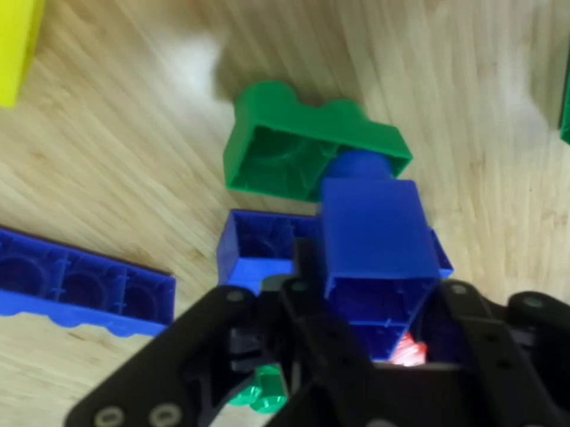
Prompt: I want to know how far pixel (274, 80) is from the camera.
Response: approx. 6.6 in

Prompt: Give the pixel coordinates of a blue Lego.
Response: (380, 225)

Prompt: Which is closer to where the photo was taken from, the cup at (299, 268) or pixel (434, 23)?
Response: cup not visible

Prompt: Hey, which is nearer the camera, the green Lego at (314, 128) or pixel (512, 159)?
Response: the green Lego at (314, 128)

